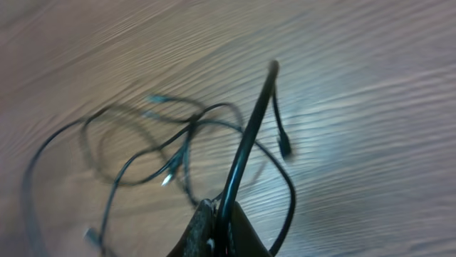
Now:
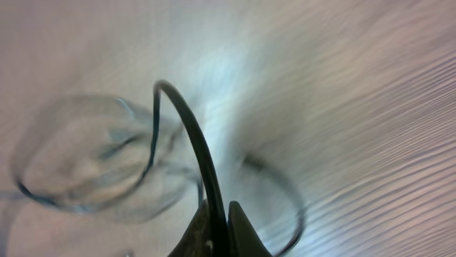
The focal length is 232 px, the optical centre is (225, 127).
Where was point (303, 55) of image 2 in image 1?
out of view
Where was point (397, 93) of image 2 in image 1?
out of view
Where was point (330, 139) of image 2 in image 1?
out of view
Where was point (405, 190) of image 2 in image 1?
out of view
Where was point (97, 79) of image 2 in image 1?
[221, 55]
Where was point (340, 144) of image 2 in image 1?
out of view
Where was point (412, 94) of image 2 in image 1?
out of view
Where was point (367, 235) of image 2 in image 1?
out of view
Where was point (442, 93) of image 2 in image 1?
out of view
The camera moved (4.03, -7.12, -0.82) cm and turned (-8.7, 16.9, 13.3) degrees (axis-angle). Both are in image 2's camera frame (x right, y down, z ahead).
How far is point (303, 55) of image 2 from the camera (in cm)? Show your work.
Match in image 1: out of view, so can't triangulate
Depth by eye ~ 28.6 cm
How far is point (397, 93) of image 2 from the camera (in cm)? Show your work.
Match in image 1: out of view, so can't triangulate
Depth by eye ~ 28.3 cm
